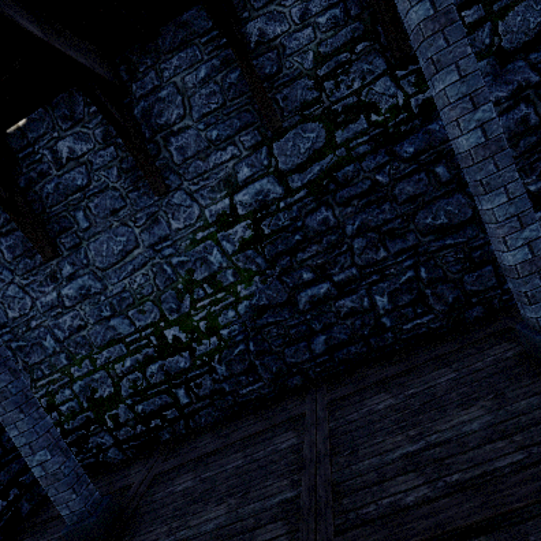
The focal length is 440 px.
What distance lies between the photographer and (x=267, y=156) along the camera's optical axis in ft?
23.1

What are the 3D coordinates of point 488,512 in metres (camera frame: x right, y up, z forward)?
(1.59, -1.78, 3.03)

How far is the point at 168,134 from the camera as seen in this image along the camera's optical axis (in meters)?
7.16

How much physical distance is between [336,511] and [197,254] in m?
4.68

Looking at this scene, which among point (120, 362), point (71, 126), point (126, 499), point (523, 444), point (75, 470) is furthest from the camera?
point (120, 362)

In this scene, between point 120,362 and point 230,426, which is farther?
point 120,362

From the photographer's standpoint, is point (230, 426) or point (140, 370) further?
point (140, 370)

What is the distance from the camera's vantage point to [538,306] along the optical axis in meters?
4.42

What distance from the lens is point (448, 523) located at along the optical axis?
10.2ft

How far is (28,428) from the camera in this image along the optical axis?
17.2 feet

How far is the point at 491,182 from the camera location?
4.33 meters

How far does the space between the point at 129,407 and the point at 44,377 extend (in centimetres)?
169

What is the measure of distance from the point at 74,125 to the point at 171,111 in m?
1.62

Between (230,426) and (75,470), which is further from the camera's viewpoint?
(230,426)

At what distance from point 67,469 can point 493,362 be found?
18.0ft

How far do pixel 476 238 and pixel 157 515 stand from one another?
19.0ft

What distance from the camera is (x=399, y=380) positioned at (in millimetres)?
5808

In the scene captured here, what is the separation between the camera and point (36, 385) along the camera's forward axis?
8023 millimetres

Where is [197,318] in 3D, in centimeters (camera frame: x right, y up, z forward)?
(-127, -87, 752)

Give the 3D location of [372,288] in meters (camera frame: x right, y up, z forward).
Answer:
(1.59, -0.32, 6.84)

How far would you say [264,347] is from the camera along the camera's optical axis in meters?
7.37

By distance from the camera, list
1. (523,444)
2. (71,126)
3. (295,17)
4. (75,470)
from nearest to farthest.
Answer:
(523,444), (75,470), (295,17), (71,126)

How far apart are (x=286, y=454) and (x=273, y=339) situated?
92.3 inches
